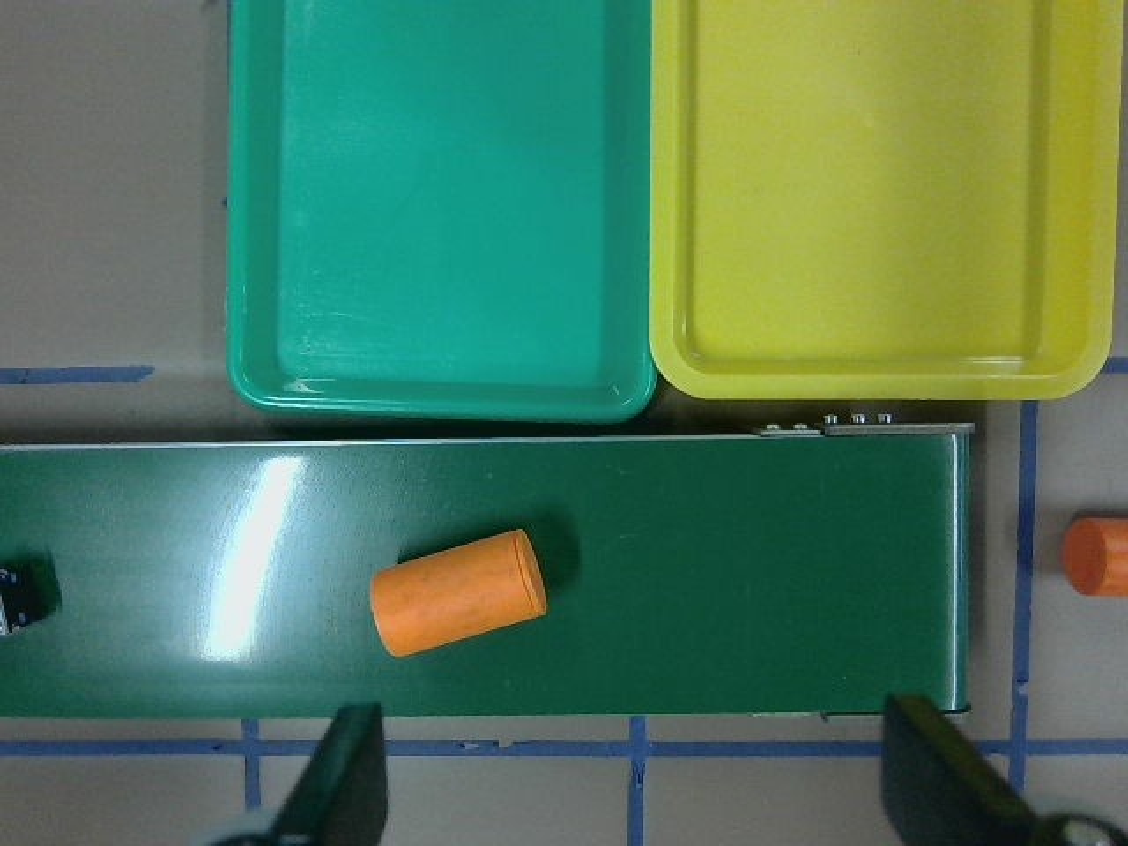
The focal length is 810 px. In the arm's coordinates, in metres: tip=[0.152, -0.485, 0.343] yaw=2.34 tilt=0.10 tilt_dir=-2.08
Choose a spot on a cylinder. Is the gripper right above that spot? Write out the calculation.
Cylinder: at (483, 586)
Spot straight below the gripper: (607, 532)
Gap right in the image: about -0.065 m
Gap up in the image: about -0.024 m
Image right, in the arm's axes = (cos(yaw), sin(yaw)) = (cos(2.34), sin(2.34)) = (-0.696, 0.718)
Image up, in the arm's axes = (-sin(yaw), cos(yaw)) = (-0.718, -0.696)
Move = gap right * image right + gap up * image up = -0.065 * (-0.696, 0.718) + (-0.024) * (-0.718, -0.696) = (0.062, -0.030) m
New position = tip + move = (0.152, -0.485) + (0.062, -0.030) = (0.214, -0.515) m
Length of the move = sqrt(0.062^2 + (-0.030)^2) = 0.069 m
Lined up (within 0.02 m)? 0.069 >= 0.02, so no
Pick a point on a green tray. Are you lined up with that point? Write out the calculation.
Green tray: at (441, 201)
Spot straight below the gripper: (607, 532)
Gap right in the image: about -0.097 m
Gap up in the image: about 0.196 m
Image right, in the arm's axes = (cos(yaw), sin(yaw)) = (cos(2.34), sin(2.34)) = (-0.696, 0.718)
Image up, in the arm's axes = (-sin(yaw), cos(yaw)) = (-0.718, -0.696)
Move = gap right * image right + gap up * image up = -0.097 * (-0.696, 0.718) + 0.196 * (-0.718, -0.696) = (-0.073, -0.206) m
New position = tip + move = (0.152, -0.485) + (-0.073, -0.206) = (0.079, -0.691) m
Length of the move = sqrt((-0.073)^2 + (-0.206)^2) = 0.219 m
Lined up (within 0.02 m)? 0.219 >= 0.02, so no
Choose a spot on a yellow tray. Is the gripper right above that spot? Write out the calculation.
Yellow tray: at (883, 175)
Spot straight below the gripper: (607, 532)
Gap right in the image: about 0.171 m
Gap up in the image: about 0.207 m
Image right, in the arm's axes = (cos(yaw), sin(yaw)) = (cos(2.34), sin(2.34)) = (-0.696, 0.718)
Image up, in the arm's axes = (-sin(yaw), cos(yaw)) = (-0.718, -0.696)
Move = gap right * image right + gap up * image up = 0.171 * (-0.696, 0.718) + 0.207 * (-0.718, -0.696) = (-0.268, -0.021) m
New position = tip + move = (0.152, -0.485) + (-0.268, -0.021) = (-0.116, -0.506) m
Length of the move = sqrt((-0.268)^2 + (-0.021)^2) = 0.269 m
Lined up (within 0.02 m)? 0.269 >= 0.02, so no
